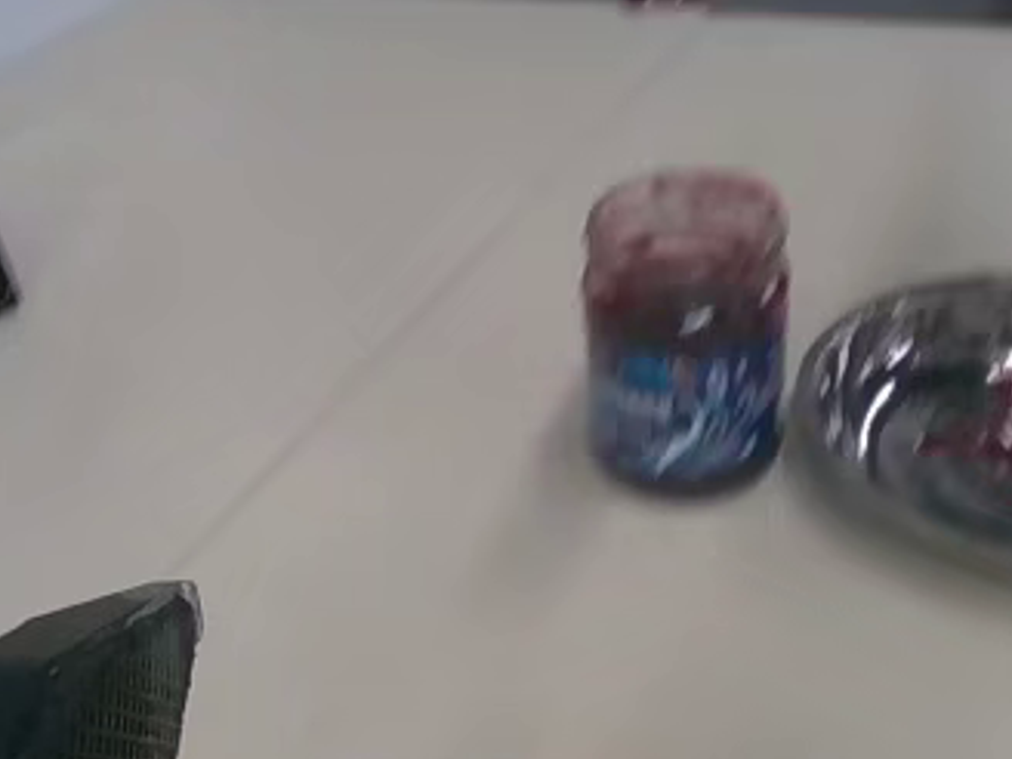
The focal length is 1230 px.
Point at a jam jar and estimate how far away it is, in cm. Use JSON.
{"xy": [686, 245], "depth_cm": 31.3}
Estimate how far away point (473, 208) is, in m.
0.519
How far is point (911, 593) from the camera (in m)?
0.317
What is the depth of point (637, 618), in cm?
32.1
